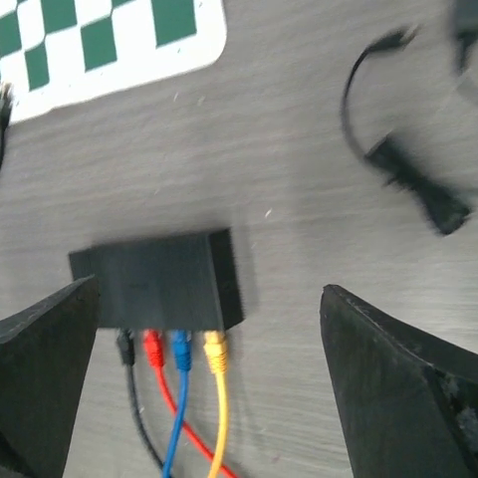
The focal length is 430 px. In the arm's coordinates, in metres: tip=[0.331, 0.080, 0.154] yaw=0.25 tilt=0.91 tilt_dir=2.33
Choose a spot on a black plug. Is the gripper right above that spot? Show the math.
Black plug: pixel (447, 208)
Where the gripper would land: (326, 245)
Error right in the image ≈ 0.066 m
Error up in the image ≈ 0.025 m
Image right, in the arm's axes = (cos(yaw), sin(yaw)) = (cos(0.25), sin(0.25)) = (0.969, 0.247)
Image up, in the arm's axes = (-sin(yaw), cos(yaw)) = (-0.247, 0.969)
Move = error right × image right + error up × image up = 0.066 × (0.969, 0.247) + 0.025 × (-0.247, 0.969) = (0.058, 0.041) m
Goal = tip + move = (0.331, 0.080) + (0.058, 0.041) = (0.389, 0.121) m
Distance to move = √(0.058² + 0.041²) = 0.071 m
Lined up (within 0.02 m)? 0.071 ≥ 0.02, so no
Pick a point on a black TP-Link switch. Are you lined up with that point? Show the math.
Black TP-Link switch: pixel (165, 276)
Where the gripper would land: (326, 245)
Error right in the image ≈ -0.105 m
Error up in the image ≈ -0.028 m
Image right, in the arm's axes = (cos(yaw), sin(yaw)) = (cos(0.25), sin(0.25)) = (0.969, 0.247)
Image up, in the arm's axes = (-sin(yaw), cos(yaw)) = (-0.247, 0.969)
Move = error right × image right + error up × image up = -0.105 × (0.969, 0.247) + (-0.028) × (-0.247, 0.969) = (-0.095, -0.053) m
Goal = tip + move = (0.331, 0.080) + (-0.095, -0.053) = (0.236, 0.027) m
Distance to move = √((-0.095)² + (-0.053)²) = 0.109 m
Lined up (within 0.02 m)? 0.109 ≥ 0.02, so no
